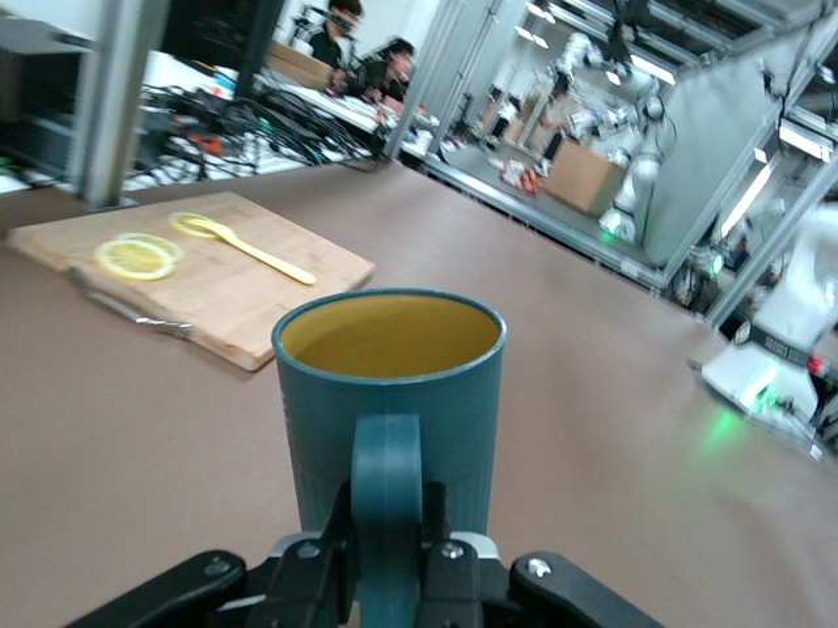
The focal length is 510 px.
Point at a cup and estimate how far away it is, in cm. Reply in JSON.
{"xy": [356, 408], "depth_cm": 13.5}
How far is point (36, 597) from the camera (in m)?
0.22
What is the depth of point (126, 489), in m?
0.28
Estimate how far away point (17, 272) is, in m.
0.41
